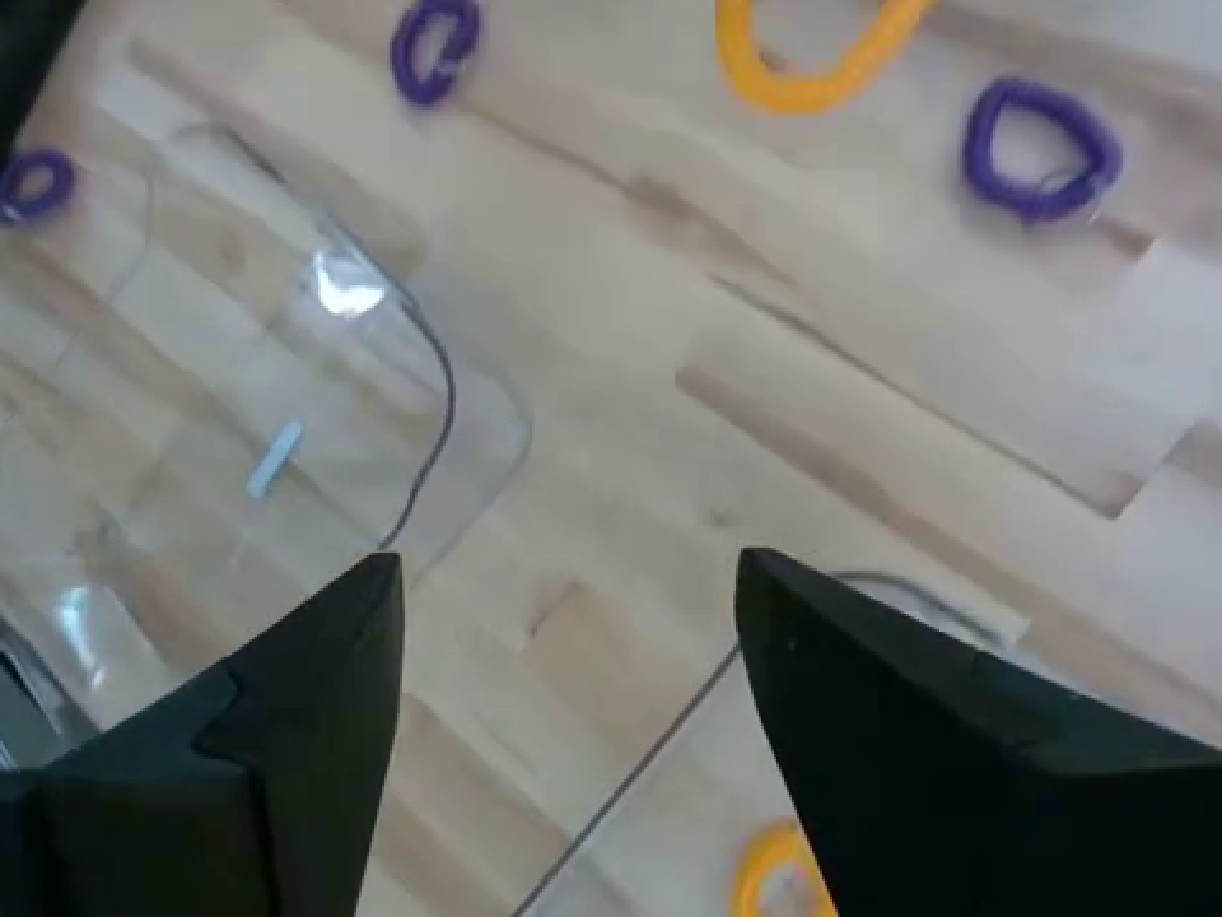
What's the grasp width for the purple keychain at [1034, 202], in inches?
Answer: 2 in, roughly.
